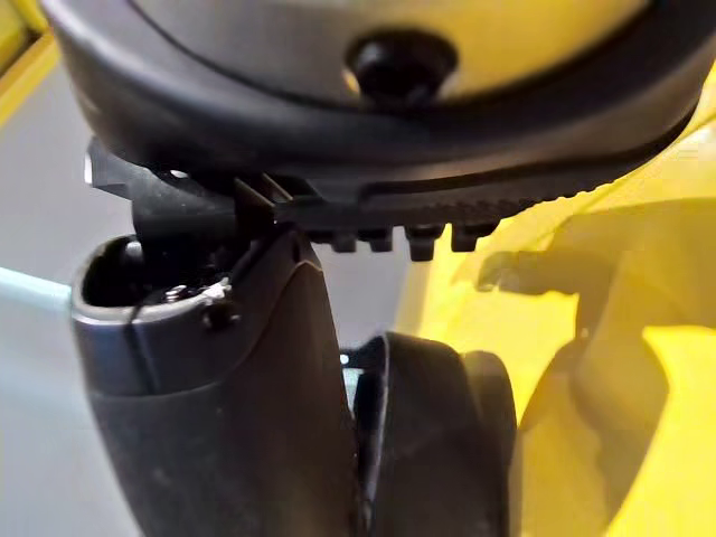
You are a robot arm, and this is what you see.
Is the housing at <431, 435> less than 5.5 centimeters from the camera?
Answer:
no
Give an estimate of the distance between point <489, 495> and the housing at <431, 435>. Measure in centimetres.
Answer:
approx. 2.1 centimeters
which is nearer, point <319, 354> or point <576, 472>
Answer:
point <319, 354>
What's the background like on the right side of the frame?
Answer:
It's a bright yellow surface with dark shadows cast across it.
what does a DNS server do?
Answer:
It translates domain names into IP addresses so computers can find each other on a network.
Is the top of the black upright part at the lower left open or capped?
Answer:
It's open at the top, with some small metal bits visible inside.
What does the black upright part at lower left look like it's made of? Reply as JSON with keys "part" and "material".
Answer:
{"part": "black upright part at lower left", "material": "plastic"}
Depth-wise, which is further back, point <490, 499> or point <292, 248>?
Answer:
point <490, 499>
